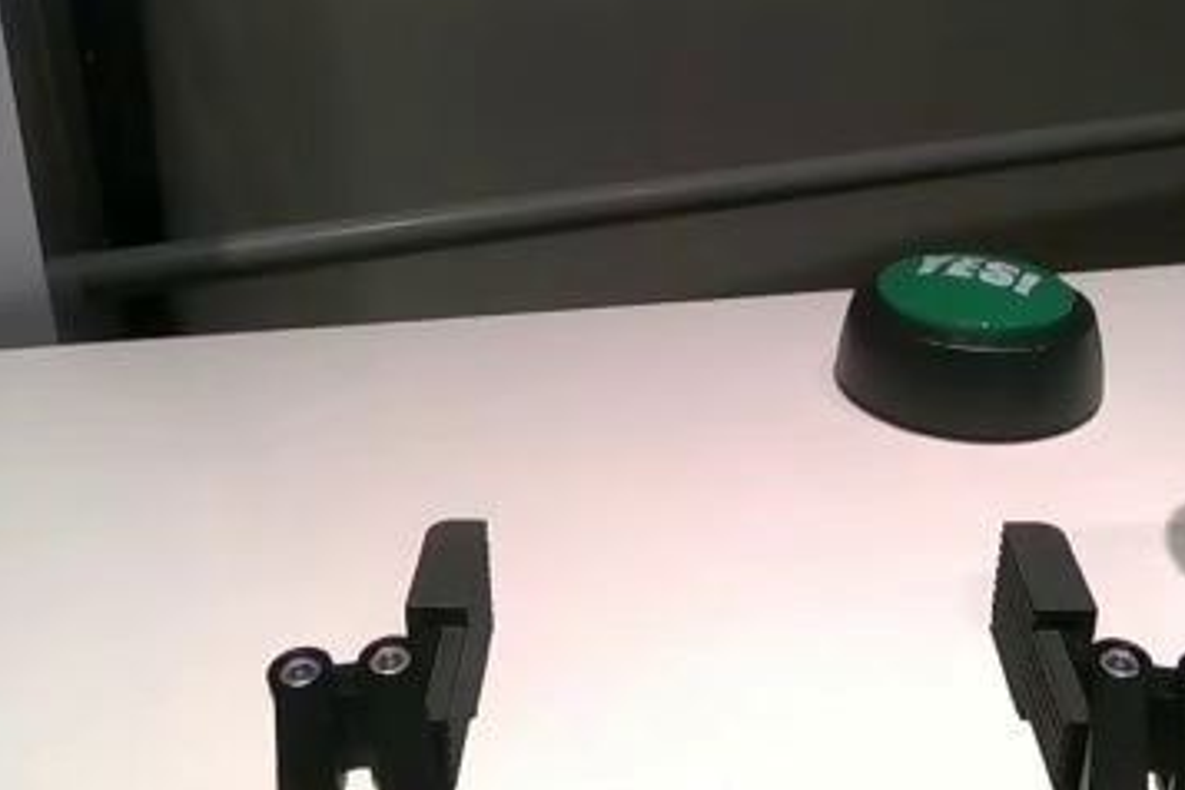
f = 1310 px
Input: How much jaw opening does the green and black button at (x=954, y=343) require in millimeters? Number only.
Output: 80
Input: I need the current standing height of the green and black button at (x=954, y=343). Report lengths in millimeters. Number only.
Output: 40
